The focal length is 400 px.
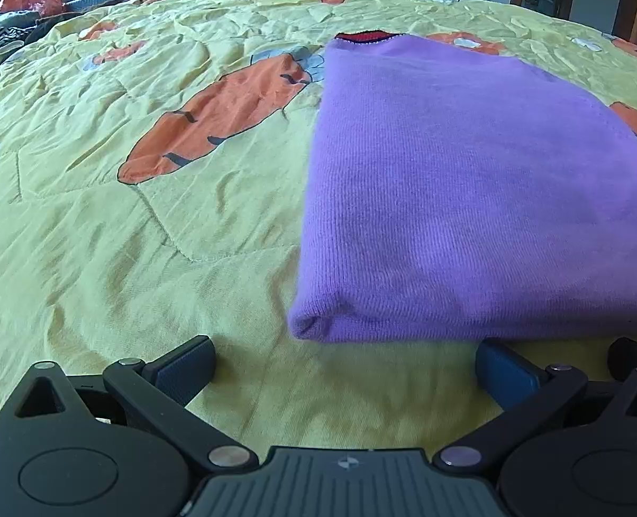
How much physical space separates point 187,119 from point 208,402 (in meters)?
0.220

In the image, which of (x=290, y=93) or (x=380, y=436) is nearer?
(x=380, y=436)

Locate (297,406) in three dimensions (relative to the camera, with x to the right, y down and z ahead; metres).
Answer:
(-0.008, 0.051, 0.130)

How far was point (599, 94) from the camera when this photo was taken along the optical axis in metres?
0.306

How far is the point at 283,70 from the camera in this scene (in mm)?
322

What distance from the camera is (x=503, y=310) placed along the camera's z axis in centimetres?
12.9

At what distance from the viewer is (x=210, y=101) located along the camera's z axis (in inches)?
11.62

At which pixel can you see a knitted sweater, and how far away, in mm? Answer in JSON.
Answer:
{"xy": [500, 191], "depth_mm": 160}

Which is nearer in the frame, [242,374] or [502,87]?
[242,374]

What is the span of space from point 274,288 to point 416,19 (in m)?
0.488

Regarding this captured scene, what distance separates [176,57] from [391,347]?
1.268 ft

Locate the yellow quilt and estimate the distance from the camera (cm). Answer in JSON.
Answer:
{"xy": [114, 223], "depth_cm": 20.2}

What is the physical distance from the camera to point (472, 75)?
24.9 centimetres

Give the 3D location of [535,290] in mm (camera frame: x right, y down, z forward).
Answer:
(79, 12, 128)

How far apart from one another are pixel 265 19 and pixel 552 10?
13.221 ft

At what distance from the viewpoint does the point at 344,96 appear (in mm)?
212

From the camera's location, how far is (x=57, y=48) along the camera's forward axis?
0.471 metres

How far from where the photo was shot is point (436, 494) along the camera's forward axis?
0.051m

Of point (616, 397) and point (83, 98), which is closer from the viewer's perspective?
point (616, 397)
